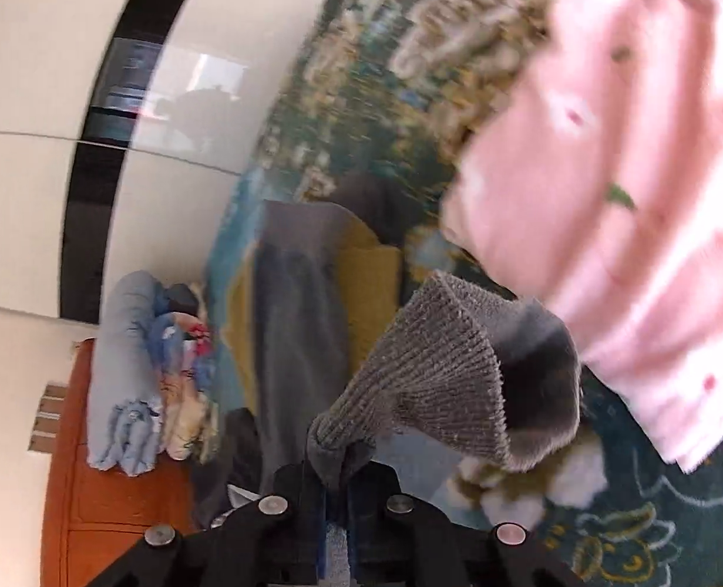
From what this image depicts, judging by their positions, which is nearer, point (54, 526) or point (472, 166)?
point (472, 166)

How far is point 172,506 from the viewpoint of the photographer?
40.01 inches

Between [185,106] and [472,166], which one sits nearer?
[472,166]

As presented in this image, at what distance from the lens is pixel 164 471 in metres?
1.128

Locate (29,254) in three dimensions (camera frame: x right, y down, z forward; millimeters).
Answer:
(-1833, -306, 1389)

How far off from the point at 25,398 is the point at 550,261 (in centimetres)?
207.4

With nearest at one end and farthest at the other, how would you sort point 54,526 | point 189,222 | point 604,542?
point 604,542
point 54,526
point 189,222

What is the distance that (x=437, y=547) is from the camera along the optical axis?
6.0cm

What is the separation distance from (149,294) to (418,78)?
1.340m

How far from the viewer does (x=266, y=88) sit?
1.460 m

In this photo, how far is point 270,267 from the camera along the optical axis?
360 millimetres

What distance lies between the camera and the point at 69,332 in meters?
1.663

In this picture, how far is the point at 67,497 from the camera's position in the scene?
0.825 m

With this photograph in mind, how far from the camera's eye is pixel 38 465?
3.054 feet

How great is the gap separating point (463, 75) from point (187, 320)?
51.93 inches

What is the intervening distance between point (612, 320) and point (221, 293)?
1.251 metres

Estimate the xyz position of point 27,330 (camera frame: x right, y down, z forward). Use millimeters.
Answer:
(-2011, 138, 1501)

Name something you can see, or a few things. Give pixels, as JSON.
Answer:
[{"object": "pink fleece garment", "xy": [639, 202]}, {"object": "grey sweater", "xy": [435, 383]}]
